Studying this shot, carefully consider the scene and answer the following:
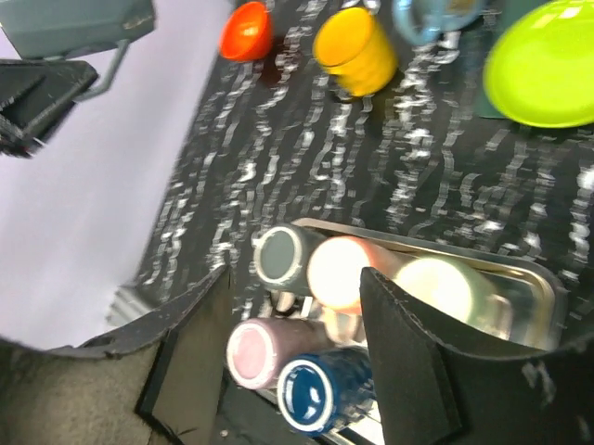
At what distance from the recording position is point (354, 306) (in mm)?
375

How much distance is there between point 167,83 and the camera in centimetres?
77.1

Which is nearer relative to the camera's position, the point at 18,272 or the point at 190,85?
the point at 18,272

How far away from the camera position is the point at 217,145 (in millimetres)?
722

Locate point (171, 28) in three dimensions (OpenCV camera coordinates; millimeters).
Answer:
(-269, -413, 749)

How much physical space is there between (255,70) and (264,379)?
1.844ft

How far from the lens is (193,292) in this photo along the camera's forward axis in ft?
0.367

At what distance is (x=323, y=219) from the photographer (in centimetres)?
52.8

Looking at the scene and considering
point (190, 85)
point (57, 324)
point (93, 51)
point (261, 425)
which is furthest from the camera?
point (190, 85)

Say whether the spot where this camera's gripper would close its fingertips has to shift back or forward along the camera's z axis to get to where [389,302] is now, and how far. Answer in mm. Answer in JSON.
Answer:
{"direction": "back", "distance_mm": 48}

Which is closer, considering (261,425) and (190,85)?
(261,425)

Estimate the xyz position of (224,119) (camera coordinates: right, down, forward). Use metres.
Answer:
(-0.154, -0.216, 0.729)

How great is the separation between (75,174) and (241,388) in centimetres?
50.3

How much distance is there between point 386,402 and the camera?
0.102m

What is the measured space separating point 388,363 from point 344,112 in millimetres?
501

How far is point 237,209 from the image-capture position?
643mm

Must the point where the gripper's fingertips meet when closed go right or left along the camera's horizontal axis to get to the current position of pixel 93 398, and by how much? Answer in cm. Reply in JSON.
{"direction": "left", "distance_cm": 2.9}

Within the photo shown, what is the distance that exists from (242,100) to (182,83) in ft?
0.603

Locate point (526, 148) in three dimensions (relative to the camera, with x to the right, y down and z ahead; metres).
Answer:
(0.245, -0.084, 0.391)

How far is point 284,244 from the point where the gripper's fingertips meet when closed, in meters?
0.297

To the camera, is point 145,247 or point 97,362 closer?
point 97,362

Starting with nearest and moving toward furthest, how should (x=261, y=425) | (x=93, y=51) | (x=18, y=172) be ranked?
(x=93, y=51) → (x=261, y=425) → (x=18, y=172)

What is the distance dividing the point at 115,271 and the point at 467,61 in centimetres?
76.3

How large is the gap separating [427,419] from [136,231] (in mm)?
826

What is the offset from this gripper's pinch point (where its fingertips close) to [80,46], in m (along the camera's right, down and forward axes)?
(-0.179, -0.167, 0.146)

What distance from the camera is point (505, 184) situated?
395 millimetres

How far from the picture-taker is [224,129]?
28.37 inches
